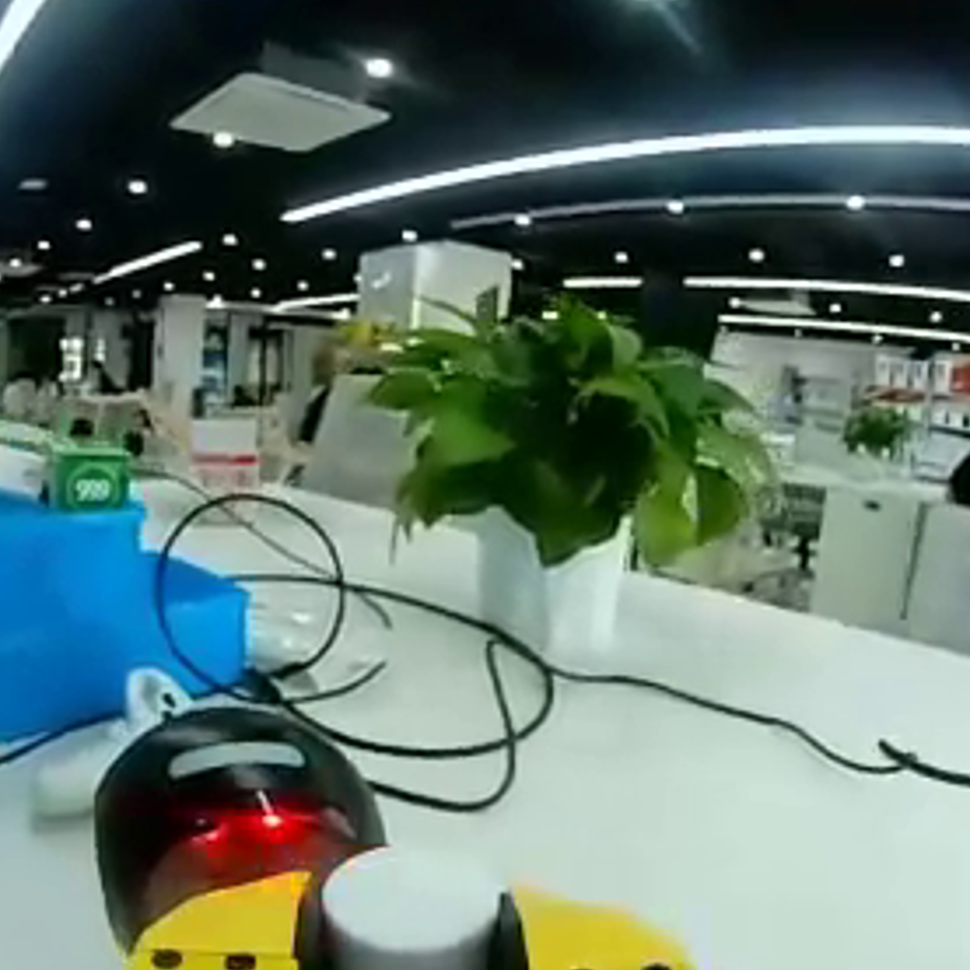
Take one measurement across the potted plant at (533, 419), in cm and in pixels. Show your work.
Physical size ≈ 26.1 cm
Endpoints: (451, 330), (665, 562)
Size in pixels = sqrt((665 - 451)^2 + (562 - 330)^2) = 316 px
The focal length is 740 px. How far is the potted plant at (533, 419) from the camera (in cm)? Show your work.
Distance = focal length * physical size / size in pixels = 740 * 26.1 / 316 = 61.1 cm
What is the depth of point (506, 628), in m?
0.71
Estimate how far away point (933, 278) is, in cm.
417.7
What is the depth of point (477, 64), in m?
3.22
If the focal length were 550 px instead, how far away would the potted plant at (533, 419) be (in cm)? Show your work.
Distance = focal length * physical size / size in pixels = 550 * 26.1 / 316 = 45.4 cm
